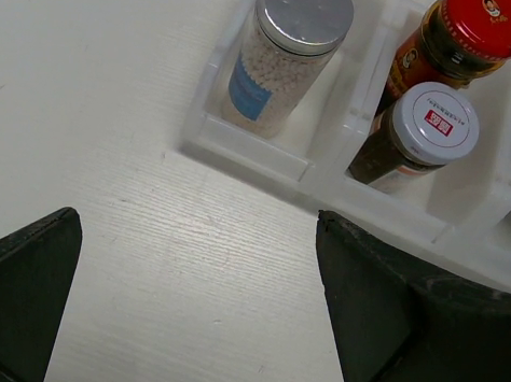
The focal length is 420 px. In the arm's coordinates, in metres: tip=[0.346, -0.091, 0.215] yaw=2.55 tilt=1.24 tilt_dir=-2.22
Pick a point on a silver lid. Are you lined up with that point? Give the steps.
Silver lid: at (304, 10)
Where the gripper would land if lowered vertically: (162, 277)
Offset right in the picture ≈ 0.066 m
Offset up in the picture ≈ 0.136 m
Picture right, in the arm's axes = (cos(yaw), sin(yaw)) = (cos(2.55), sin(2.55)) = (-0.830, 0.558)
Picture up, in the arm's axes = (-sin(yaw), cos(yaw)) = (-0.558, -0.830)
Move = offset right × picture right + offset up × picture up = 0.066 × (-0.830, 0.558) + 0.136 × (-0.558, -0.830) = (-0.131, -0.076) m
New position = tip + move = (0.346, -0.091) + (-0.131, -0.076) = (0.215, -0.167) m
Length of the move = √((-0.131)² + (-0.076)²) = 0.151 m
Lined up (within 0.02 m)? 0.151 ≥ 0.02, so no
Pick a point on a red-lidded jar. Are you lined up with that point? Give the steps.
Red-lidded jar: at (480, 27)
Where the gripper would land if lowered vertically: (162, 277)
Offset right in the picture ≈ 0.194 m
Offset up in the picture ≈ 0.149 m
Picture right, in the arm's axes = (cos(yaw), sin(yaw)) = (cos(2.55), sin(2.55)) = (-0.830, 0.558)
Picture up, in the arm's axes = (-sin(yaw), cos(yaw)) = (-0.558, -0.830)
Move = offset right × picture right + offset up × picture up = 0.194 × (-0.830, 0.558) + 0.149 × (-0.558, -0.830) = (-0.244, -0.015) m
New position = tip + move = (0.346, -0.091) + (-0.244, -0.015) = (0.102, -0.106) m
Length of the move = √((-0.244)² + (-0.015)²) = 0.244 m
Lined up (within 0.02 m)? 0.244 ≥ 0.02, so no
